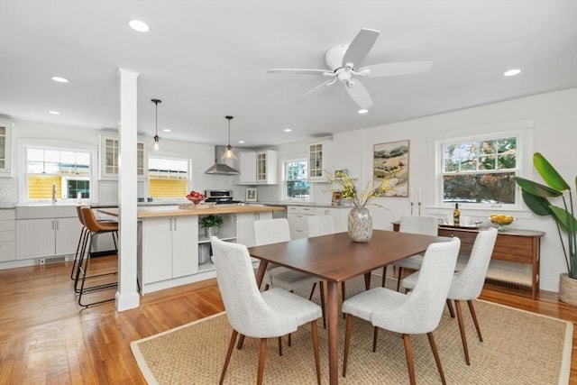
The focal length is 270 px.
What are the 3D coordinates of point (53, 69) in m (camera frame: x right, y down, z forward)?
(-2.32, -1.21, 2.66)

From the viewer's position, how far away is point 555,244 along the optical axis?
10.5 feet

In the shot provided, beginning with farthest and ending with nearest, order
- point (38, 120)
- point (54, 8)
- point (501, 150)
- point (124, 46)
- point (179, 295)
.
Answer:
1. point (38, 120)
2. point (501, 150)
3. point (179, 295)
4. point (124, 46)
5. point (54, 8)

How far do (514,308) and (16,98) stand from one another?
20.7 feet

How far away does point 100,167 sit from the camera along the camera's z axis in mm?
5035

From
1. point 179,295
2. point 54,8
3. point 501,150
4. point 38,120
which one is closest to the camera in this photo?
point 54,8

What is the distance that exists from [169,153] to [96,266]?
9.17 ft

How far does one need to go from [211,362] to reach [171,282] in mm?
1701

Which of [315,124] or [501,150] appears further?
[315,124]

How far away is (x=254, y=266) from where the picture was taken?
4070mm

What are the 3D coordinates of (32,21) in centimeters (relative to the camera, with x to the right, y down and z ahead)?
(-180, -121, 190)

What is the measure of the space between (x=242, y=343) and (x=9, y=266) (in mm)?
4427

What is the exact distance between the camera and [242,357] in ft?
6.32

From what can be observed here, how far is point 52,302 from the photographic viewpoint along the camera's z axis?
285 centimetres

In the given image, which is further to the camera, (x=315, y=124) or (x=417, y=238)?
(x=315, y=124)

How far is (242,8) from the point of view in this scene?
69.0 inches

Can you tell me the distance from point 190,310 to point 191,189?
13.8 ft

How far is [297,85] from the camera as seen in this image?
9.93ft

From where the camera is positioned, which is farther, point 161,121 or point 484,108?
point 161,121

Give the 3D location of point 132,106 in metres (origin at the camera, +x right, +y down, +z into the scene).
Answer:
(-1.58, -0.86, 2.71)

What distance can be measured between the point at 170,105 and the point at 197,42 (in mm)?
1859

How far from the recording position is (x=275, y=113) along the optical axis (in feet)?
13.5

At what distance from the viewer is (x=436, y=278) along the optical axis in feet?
4.70
